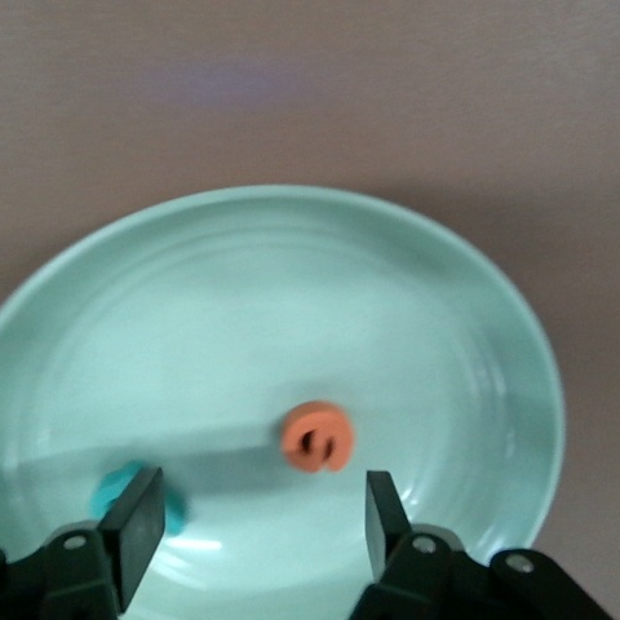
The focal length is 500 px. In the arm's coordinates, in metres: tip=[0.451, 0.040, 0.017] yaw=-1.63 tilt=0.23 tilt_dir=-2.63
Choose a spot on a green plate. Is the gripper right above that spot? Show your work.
Green plate: at (163, 345)
Spot straight below the gripper: (263, 458)
Offset right in the picture: about -0.032 m
Offset up in the picture: about 0.047 m
Picture right, in the arm's axes = (cos(yaw), sin(yaw)) = (cos(-1.63), sin(-1.63)) = (-0.059, -0.998)
Picture up, in the arm's axes = (-sin(yaw), cos(yaw)) = (0.998, -0.059)
Move = offset right * picture right + offset up * picture up = -0.032 * (-0.059, -0.998) + 0.047 * (0.998, -0.059) = (0.049, 0.029) m
New position = tip + move = (0.451, 0.040) + (0.049, 0.029) = (0.500, 0.069) m
Length of the move = sqrt(0.049^2 + 0.029^2) = 0.057 m
Lined up (within 0.02 m)? 0.057 >= 0.02, so no
